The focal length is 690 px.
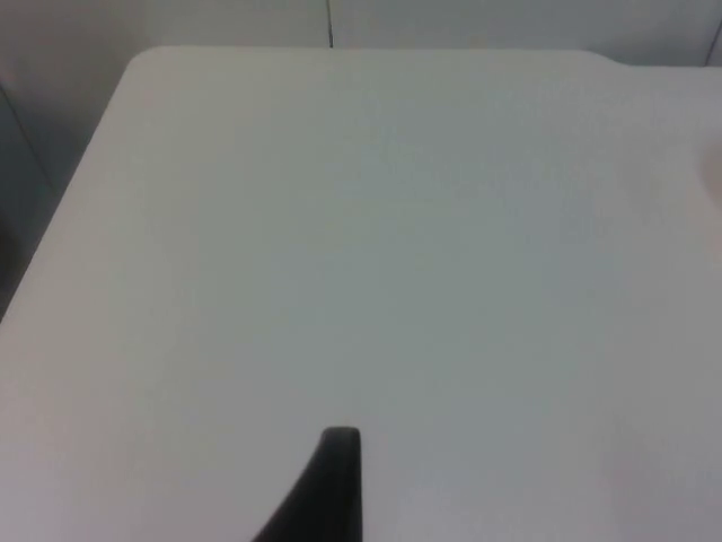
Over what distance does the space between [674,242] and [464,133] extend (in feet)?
0.683

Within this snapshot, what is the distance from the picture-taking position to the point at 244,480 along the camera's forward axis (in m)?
0.437

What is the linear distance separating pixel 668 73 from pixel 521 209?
25.3 cm

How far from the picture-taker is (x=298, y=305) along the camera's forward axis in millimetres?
523

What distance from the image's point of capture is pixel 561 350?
49.4 centimetres

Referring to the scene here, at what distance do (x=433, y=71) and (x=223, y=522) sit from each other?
0.488 m

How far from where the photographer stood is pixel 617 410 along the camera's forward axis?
46.3 cm

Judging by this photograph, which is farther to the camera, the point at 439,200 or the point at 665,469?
the point at 439,200

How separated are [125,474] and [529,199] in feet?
1.247

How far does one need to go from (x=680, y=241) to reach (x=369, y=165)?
0.266m

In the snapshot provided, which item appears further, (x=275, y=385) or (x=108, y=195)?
(x=108, y=195)

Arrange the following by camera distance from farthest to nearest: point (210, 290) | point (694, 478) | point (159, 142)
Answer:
point (159, 142) > point (210, 290) > point (694, 478)

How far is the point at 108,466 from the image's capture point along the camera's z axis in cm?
44.3

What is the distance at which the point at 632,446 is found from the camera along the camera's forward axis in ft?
1.467

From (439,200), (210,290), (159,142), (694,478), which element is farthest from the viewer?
(159,142)

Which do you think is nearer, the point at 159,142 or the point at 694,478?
the point at 694,478

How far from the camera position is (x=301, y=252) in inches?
21.95

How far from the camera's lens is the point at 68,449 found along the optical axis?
1.478ft

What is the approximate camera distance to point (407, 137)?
647 mm

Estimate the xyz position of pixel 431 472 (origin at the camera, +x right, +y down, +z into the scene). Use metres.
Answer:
(0.042, 0.119, 0.437)

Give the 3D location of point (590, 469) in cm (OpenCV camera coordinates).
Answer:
(14.1, 11.7, 43.8)

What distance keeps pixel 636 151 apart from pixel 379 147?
0.757 ft

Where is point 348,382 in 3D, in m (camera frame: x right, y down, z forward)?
(-0.012, 0.069, 0.480)
